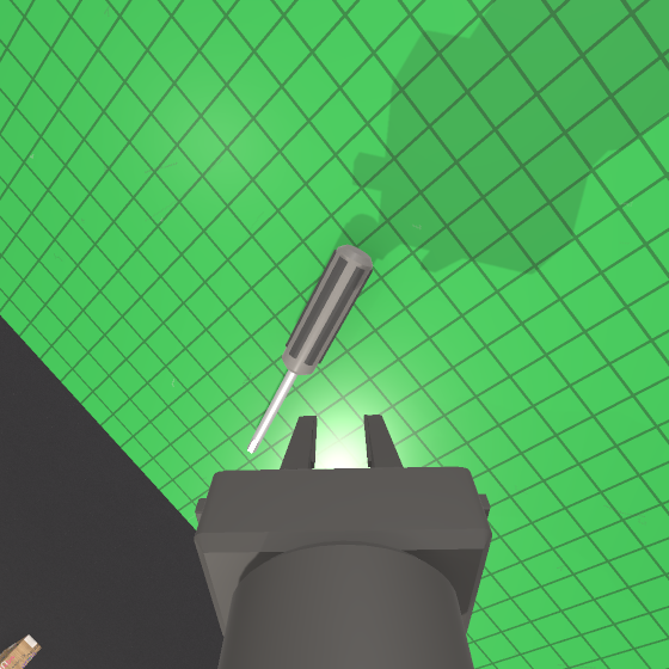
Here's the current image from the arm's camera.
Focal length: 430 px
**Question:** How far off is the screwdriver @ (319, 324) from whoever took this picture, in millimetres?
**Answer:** 221 millimeters.

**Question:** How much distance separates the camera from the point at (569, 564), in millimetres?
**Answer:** 252 millimeters.

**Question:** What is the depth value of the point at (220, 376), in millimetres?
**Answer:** 270 millimeters.

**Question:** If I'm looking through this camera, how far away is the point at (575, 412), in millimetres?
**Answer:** 224 millimeters.

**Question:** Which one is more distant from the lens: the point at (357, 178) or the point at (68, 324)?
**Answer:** The point at (68, 324).

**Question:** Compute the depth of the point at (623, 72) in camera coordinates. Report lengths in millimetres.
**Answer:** 177 millimeters.

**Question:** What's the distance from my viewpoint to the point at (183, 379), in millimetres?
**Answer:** 277 millimeters.

